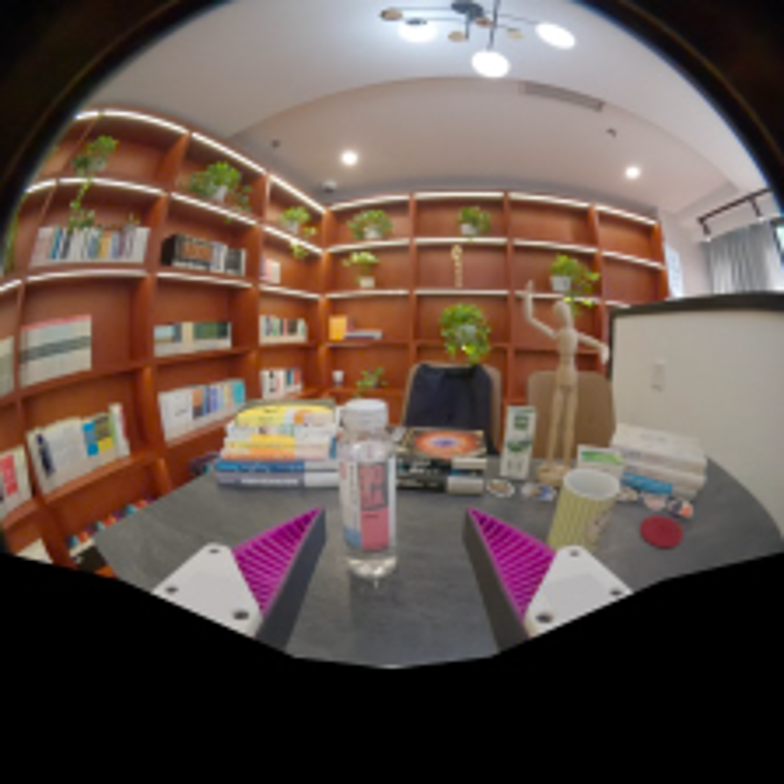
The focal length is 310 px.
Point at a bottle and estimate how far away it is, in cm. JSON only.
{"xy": [365, 449], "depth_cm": 25.6}
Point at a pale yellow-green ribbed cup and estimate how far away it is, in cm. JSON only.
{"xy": [586, 498], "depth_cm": 26.6}
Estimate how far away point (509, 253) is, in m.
2.059
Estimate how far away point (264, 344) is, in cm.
211.6
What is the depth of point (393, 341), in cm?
257.9
